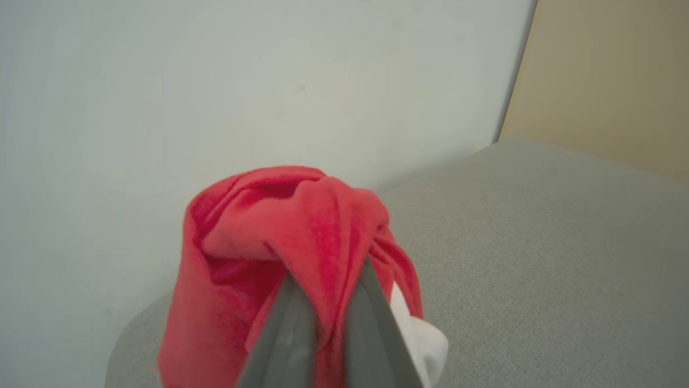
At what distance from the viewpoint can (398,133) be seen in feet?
2.33

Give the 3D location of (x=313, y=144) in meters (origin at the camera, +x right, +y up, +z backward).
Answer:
(-0.067, 0.103, -0.573)

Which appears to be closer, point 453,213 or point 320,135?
point 453,213

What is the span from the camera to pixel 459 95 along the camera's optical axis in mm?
794

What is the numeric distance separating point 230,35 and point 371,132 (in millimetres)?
363

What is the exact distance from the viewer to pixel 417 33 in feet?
1.98

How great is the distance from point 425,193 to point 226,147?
14.58 inches

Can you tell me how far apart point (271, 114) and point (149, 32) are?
20.3cm

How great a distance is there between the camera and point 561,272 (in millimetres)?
368

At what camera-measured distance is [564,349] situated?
28.1 centimetres

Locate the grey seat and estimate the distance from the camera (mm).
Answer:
(543, 259), 387 mm

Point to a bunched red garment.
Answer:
(245, 231)

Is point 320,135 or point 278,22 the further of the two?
point 320,135

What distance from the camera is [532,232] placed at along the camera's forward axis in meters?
0.44

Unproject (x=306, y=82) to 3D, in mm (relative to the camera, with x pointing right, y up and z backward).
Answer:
(-70, 202, -497)

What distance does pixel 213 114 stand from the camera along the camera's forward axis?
422mm

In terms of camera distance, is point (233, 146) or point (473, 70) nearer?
point (233, 146)

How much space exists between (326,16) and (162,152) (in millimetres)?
345

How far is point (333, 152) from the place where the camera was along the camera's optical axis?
0.62 m
